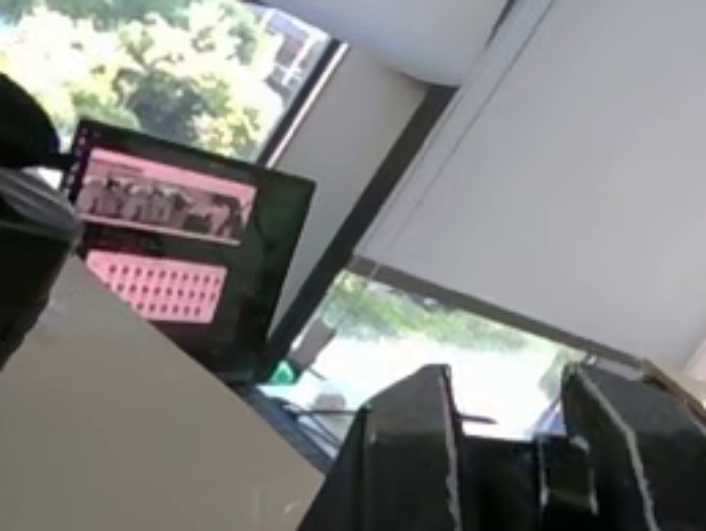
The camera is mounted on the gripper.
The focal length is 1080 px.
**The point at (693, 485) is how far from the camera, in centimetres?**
around 7.1 cm

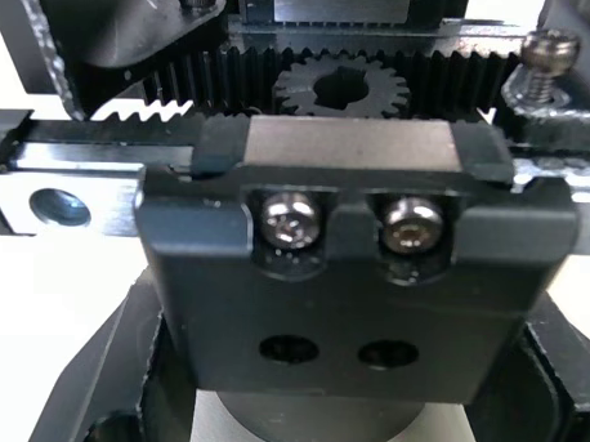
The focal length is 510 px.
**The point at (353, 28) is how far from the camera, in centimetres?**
around 7.6 cm

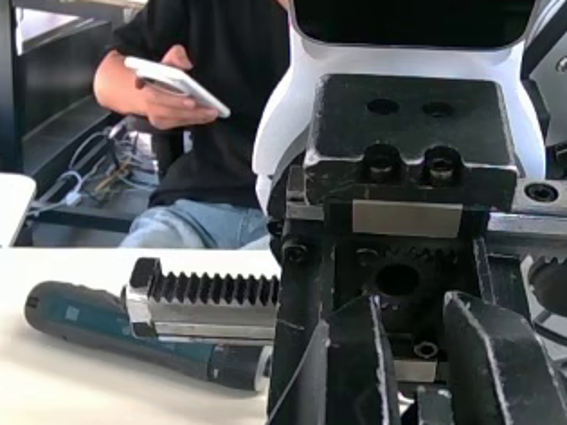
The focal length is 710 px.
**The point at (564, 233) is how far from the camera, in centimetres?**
around 12.5 cm

